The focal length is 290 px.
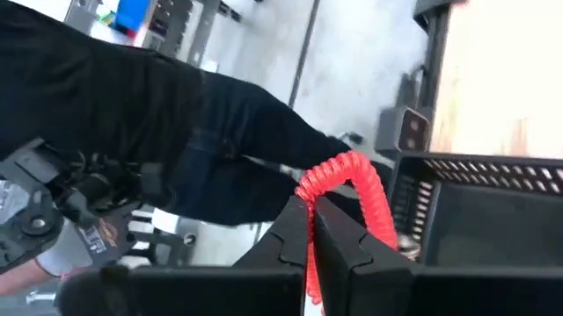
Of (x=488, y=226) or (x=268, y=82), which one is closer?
(x=488, y=226)

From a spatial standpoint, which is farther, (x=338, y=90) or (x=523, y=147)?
(x=338, y=90)

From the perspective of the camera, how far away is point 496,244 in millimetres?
220

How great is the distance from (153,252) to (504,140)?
291.7cm

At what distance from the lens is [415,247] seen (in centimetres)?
25.4

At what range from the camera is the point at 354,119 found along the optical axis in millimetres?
1547

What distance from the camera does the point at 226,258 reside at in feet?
7.13

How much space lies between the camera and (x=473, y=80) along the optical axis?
26.7cm

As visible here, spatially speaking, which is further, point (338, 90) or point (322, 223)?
point (338, 90)

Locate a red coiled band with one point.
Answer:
[375,198]

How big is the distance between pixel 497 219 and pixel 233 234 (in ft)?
6.89

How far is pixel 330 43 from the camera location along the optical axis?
1922 millimetres

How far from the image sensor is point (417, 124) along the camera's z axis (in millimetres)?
267

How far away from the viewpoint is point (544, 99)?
220 millimetres

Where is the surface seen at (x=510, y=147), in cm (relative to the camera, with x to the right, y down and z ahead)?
(18.5, -1.1, 22.9)

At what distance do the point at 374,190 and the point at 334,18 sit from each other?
2113 mm

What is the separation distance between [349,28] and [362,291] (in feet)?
6.48

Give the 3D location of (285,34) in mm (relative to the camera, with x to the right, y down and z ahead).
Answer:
(33, -1088, 2469)
